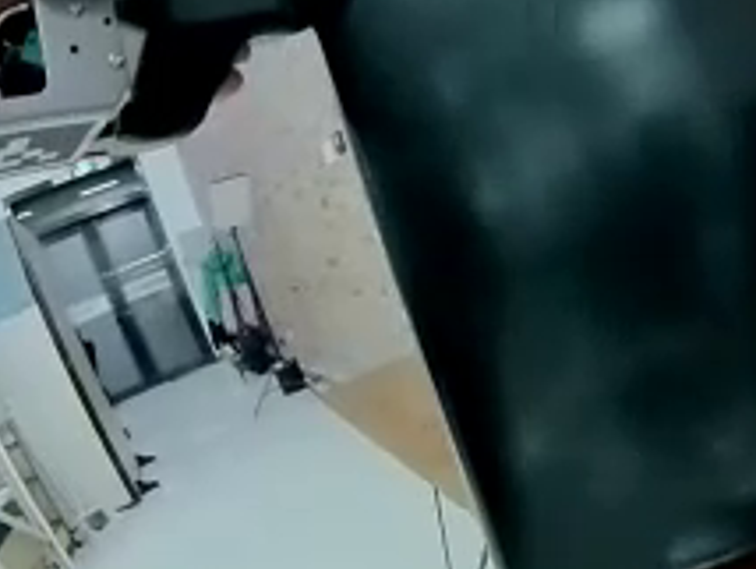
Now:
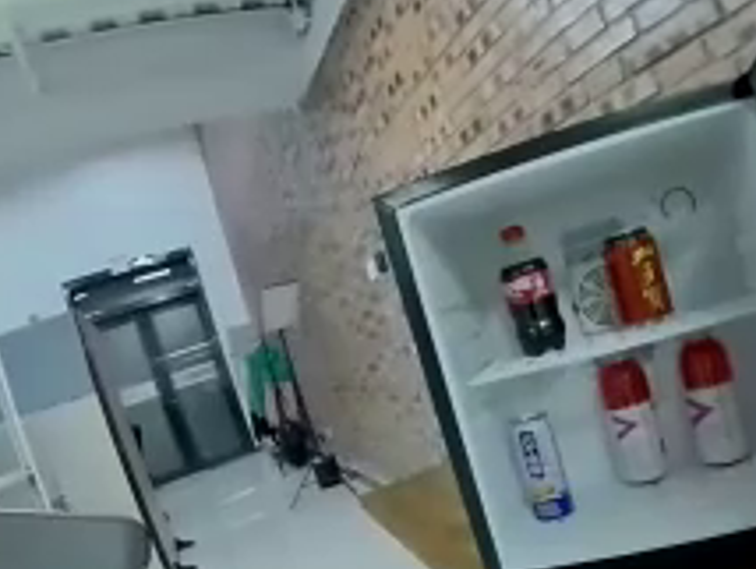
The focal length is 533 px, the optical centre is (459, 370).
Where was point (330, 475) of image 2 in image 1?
[293, 380]
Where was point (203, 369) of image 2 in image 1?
[156, 279]
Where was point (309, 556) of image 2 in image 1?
[276, 464]
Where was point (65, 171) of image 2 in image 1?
out of view
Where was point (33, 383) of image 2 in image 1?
out of view
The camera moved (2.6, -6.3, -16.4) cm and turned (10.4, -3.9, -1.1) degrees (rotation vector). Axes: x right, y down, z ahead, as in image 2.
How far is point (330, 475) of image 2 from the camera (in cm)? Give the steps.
Same point in image 1: (293, 380)
Lens distortion: small
Without the rotation = (293, 380) rotated by (-10.4, 3.9, 1.1) degrees = (328, 474)
Shift in x = 328 - 330 = -2 px, too small to triangulate
Estimated depth: about 446.8 cm
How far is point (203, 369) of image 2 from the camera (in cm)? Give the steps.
Same point in image 1: (156, 279)
Lens distortion: too large to triangulate
Estimated depth: about 515.0 cm
